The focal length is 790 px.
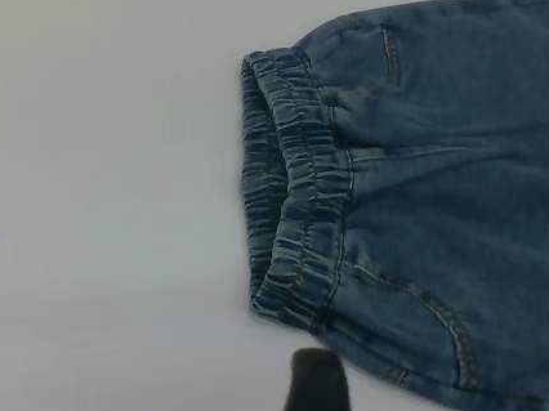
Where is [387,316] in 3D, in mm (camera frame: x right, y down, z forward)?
(66, 65, 465)

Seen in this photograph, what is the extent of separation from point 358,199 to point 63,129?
209 mm

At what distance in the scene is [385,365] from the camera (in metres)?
0.456

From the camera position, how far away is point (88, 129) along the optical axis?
54.6 centimetres

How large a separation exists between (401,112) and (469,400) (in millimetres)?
202

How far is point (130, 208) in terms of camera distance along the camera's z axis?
0.508 metres

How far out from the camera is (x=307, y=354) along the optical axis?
0.452 metres

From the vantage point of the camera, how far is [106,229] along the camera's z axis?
1.627ft

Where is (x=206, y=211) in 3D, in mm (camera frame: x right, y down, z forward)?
(-44, 4, 510)

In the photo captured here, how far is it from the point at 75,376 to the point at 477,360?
22.7 centimetres

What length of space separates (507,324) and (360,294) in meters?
0.086

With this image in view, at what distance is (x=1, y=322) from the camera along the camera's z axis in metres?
0.452

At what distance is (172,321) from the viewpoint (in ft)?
1.512

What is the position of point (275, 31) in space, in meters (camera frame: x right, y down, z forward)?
(0.000, -0.135, 0.618)

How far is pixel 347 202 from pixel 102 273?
16.0 centimetres

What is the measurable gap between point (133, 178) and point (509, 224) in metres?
0.244

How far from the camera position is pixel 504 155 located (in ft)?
1.740

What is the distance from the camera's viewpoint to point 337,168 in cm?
51.6
